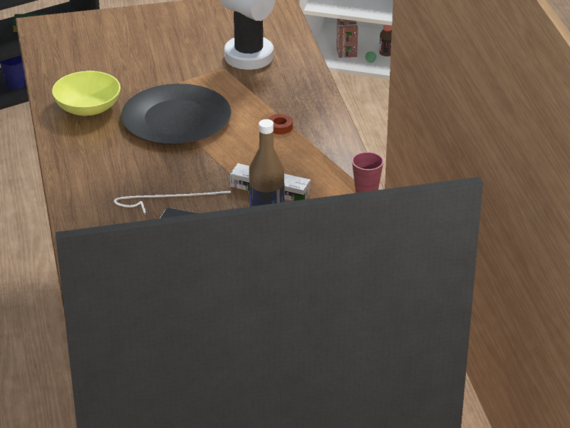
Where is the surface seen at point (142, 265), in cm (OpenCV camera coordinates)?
(-25.8, 9.2, 286.0)

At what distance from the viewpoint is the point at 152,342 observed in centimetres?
297.3

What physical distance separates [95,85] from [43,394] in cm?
85.0

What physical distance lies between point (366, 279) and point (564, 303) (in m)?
0.626

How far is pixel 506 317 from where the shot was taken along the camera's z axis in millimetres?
3847

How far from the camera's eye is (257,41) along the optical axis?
4.049 metres

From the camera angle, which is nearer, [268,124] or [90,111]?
[268,124]

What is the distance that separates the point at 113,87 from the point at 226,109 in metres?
0.295

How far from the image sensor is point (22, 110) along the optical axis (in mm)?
5313

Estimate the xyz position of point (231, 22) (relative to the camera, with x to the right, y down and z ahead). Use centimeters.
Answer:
(-14.3, -51.5, 426.1)

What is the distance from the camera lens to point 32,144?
5149 mm

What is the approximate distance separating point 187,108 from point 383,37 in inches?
68.91

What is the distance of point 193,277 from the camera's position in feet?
9.526

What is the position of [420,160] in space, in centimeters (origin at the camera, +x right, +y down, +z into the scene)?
(38.0, -15.2, 445.6)

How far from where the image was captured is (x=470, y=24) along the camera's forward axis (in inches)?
150.77

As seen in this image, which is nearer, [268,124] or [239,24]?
[268,124]

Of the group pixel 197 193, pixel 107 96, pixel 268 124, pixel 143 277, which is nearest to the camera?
pixel 143 277

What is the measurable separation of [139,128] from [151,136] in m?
0.050

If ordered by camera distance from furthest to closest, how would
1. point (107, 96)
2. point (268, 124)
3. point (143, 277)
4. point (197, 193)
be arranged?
point (107, 96) > point (197, 193) > point (268, 124) > point (143, 277)

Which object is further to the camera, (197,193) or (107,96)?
(107,96)

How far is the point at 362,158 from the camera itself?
3.608 meters

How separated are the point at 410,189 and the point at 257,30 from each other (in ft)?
4.072

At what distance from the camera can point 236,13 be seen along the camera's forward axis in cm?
401.0
